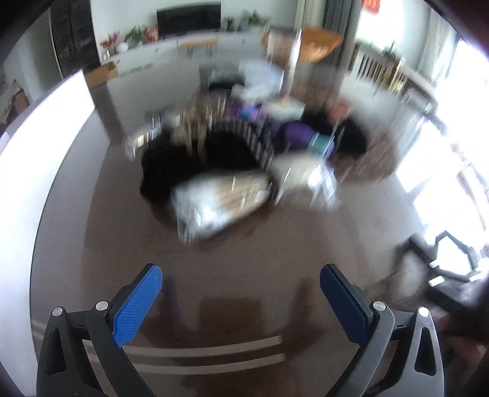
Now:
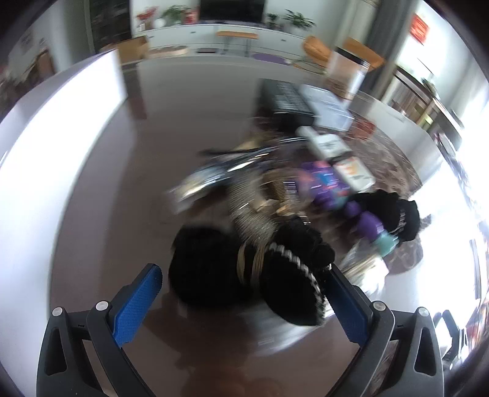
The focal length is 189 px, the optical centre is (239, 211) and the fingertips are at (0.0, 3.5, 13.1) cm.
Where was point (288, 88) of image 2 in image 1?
[223, 65]
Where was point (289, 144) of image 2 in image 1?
[221, 102]
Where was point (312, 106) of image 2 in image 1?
[242, 72]
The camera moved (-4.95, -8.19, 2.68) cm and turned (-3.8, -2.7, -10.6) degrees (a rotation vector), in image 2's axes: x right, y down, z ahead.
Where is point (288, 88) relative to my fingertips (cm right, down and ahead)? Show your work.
In image 1: (223, 65)
Lens distortion: too large to triangulate
Depth ≈ 23.1 cm
Right of the camera ≈ 7.4 cm
Down from the camera ≈ -18.5 cm
Offset = (right, down, depth) - fingertips = (7.4, -18.5, 23.1) - (0.0, 3.5, 13.1) = (7.4, -22.0, 10.0) cm
If I closed now, would that point be between the fingertips? no
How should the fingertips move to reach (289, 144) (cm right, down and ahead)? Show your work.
In image 1: (221, 102)
Lens distortion: too large to triangulate
Depth ≈ 20.2 cm
Right of the camera ≈ 5.8 cm
Down from the camera ≈ -7.7 cm
Offset = (right, down, depth) - fingertips = (5.8, -7.7, 20.2) - (0.0, 3.5, 13.1) = (5.8, -11.2, 7.1) cm
If I closed now, would that point be between the fingertips? no
